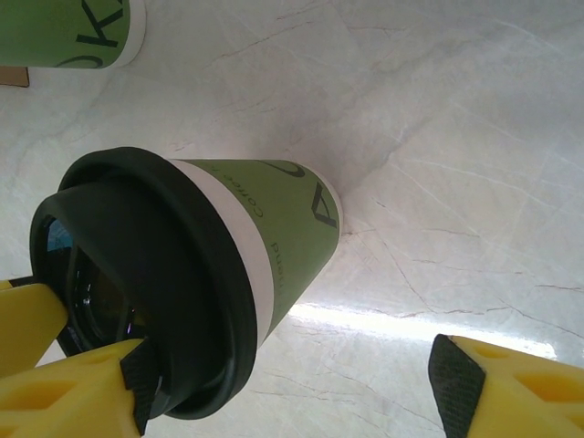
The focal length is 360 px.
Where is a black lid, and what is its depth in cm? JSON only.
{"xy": [149, 264], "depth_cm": 8.6}
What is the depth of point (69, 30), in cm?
18.7
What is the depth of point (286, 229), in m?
0.12
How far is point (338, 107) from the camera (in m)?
0.18
